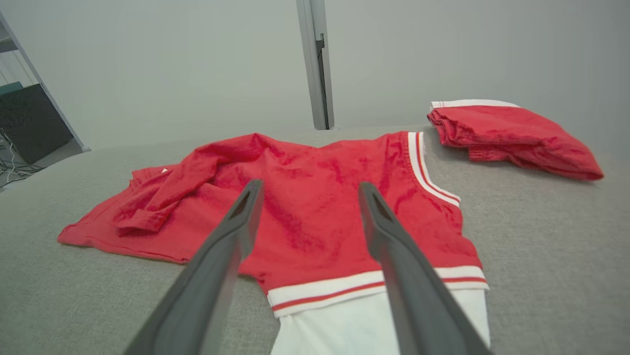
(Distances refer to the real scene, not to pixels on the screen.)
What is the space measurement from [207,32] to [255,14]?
15.0cm

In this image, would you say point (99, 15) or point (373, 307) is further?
point (99, 15)

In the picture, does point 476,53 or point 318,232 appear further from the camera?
point 476,53

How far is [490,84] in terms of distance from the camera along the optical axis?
2.041 ft

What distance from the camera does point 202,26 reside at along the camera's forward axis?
66.0 centimetres

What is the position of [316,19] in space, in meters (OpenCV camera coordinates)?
(0.005, -0.390, 0.611)

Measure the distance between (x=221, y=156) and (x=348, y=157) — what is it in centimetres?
16.7

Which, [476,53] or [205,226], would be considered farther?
[476,53]

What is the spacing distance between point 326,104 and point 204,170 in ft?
1.712

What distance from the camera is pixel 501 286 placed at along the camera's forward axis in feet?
0.555

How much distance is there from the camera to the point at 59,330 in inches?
7.13

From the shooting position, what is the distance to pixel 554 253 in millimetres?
184

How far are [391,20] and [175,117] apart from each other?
737mm

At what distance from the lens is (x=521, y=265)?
180 mm

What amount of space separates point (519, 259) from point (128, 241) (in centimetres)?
35.5

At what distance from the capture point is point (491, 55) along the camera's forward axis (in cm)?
58.7

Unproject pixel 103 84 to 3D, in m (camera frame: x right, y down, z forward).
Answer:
(-0.736, -0.308, 0.820)

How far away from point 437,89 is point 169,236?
2.280ft

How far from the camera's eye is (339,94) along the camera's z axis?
70.8cm

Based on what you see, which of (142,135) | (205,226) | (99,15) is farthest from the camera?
(142,135)

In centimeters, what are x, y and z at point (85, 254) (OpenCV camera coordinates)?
(-23.6, 8.4, 24.1)

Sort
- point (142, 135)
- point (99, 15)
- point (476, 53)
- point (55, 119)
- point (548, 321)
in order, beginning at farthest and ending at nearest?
point (55, 119) → point (142, 135) → point (99, 15) → point (476, 53) → point (548, 321)

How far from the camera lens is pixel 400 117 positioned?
0.713 metres
